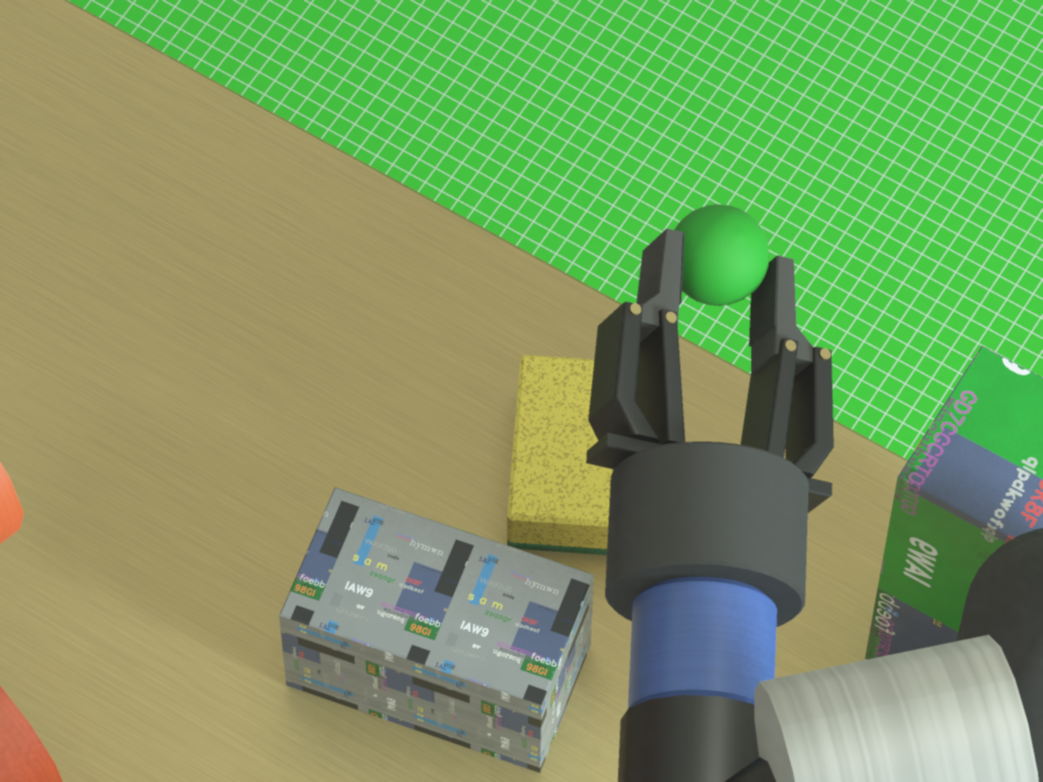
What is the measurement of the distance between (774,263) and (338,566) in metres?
0.336

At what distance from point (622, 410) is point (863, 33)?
4.244 feet

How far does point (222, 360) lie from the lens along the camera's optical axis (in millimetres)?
2157

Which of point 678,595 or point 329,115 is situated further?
point 329,115

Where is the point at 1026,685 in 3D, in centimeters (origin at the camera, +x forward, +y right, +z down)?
(181.8, 20.3, 11.8)

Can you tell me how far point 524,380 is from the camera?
2.115 meters

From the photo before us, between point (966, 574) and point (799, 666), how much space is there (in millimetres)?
152

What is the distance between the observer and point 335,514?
6.666 feet

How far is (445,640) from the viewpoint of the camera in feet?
6.574

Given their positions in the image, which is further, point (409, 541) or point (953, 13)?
point (953, 13)

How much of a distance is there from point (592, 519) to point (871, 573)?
0.444 feet

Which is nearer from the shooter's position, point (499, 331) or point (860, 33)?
point (499, 331)

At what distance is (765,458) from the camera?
5.574 feet

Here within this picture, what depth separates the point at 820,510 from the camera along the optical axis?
6.964 feet

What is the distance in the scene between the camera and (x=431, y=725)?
2.058 meters

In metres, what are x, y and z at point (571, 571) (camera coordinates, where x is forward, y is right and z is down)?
(2.020, 0.022, 0.080)

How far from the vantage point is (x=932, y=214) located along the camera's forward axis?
114.42 inches
